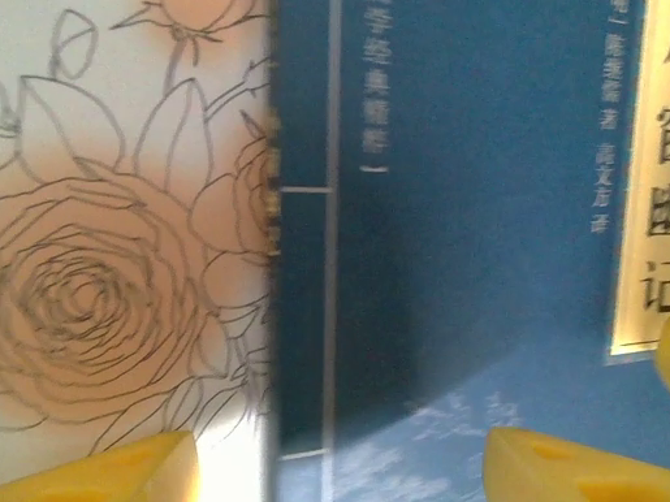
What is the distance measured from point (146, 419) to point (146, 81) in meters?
0.059

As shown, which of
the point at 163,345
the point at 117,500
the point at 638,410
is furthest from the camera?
the point at 638,410

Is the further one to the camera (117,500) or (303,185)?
(303,185)

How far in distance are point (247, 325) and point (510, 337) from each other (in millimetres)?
59

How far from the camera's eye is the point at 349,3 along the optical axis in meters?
0.092

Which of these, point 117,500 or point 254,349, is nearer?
point 117,500

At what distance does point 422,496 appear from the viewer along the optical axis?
0.111m

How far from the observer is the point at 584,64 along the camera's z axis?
11.3 centimetres

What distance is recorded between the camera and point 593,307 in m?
0.123

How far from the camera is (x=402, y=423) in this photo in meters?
0.107

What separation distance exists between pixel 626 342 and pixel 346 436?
78mm

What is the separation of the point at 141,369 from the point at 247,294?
2.3 cm

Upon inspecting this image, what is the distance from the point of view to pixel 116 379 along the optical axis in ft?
0.286

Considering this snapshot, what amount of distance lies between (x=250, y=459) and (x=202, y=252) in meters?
0.043

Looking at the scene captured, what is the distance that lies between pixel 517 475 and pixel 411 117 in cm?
6.6

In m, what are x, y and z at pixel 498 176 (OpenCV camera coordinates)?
(0.035, -0.016, 0.108)

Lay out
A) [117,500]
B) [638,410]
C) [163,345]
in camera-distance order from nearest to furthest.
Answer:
[117,500] < [163,345] < [638,410]

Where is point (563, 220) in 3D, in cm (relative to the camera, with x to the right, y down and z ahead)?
(5.2, -0.7, 11.6)

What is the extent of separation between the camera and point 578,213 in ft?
0.384

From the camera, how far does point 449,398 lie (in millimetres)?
110

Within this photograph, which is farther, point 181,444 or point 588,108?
point 588,108

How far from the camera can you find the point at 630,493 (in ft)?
0.231

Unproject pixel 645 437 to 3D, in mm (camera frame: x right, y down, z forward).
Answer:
(85, 51, 136)
